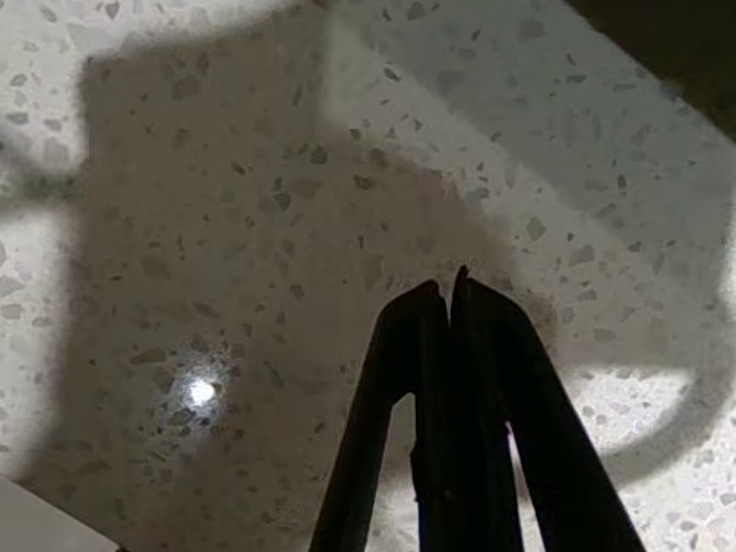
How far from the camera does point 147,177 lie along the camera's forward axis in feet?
0.58

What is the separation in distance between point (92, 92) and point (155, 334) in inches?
1.90

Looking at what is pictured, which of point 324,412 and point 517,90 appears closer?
point 517,90

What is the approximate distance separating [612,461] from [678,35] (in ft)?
0.28

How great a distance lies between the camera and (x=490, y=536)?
0.295 feet

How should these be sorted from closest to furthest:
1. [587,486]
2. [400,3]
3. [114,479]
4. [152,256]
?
[587,486] < [400,3] < [152,256] < [114,479]

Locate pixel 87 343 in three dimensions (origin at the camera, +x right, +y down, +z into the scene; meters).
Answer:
(-0.057, 0.014, 0.193)

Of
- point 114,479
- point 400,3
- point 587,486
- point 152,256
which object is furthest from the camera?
point 114,479

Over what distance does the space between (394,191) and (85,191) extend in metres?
0.06

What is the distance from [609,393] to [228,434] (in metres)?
0.08

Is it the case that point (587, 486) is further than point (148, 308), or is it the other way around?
point (148, 308)

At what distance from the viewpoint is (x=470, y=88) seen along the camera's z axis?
0.547ft

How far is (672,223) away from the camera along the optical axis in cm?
17.3

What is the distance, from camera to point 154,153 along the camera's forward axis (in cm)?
17.6

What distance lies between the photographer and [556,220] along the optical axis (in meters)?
0.17

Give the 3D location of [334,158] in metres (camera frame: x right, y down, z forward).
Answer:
(-0.006, -0.021, 0.174)

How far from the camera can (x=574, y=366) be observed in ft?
0.61

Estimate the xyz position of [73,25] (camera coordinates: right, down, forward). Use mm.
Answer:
(-51, -43, 168)

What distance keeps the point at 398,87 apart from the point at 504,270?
3.9 cm

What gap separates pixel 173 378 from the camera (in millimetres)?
194

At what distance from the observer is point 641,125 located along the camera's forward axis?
16.7 centimetres

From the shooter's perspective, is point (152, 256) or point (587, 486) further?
point (152, 256)

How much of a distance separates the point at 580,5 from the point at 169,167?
7.7 centimetres
